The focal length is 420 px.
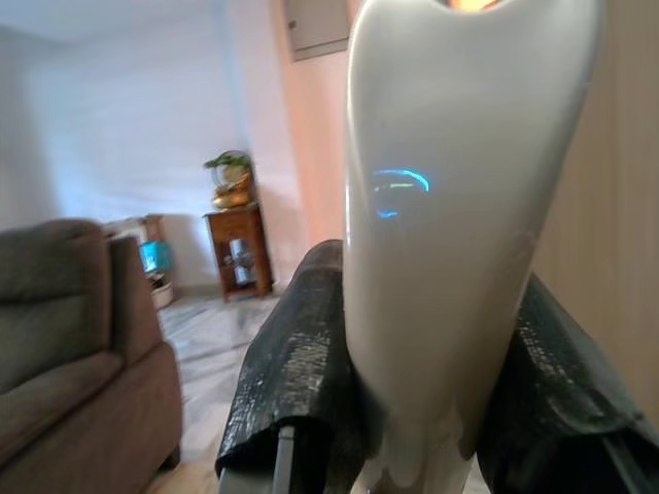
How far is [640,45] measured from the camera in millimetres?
835

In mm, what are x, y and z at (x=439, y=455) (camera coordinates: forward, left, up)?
(65, -17, -33)

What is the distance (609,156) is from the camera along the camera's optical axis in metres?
0.878

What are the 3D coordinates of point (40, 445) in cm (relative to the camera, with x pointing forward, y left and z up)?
(90.8, 62.7, -43.9)

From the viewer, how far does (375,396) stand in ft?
0.194

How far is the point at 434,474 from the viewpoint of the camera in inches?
2.72

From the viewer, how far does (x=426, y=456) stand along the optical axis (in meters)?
0.065

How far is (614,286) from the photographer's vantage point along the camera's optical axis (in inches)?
36.83

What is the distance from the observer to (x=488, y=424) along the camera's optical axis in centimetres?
6.1

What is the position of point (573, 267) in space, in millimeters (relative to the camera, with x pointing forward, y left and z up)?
(946, -554, -55)

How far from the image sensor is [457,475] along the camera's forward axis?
7.1cm

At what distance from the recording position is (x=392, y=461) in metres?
0.066
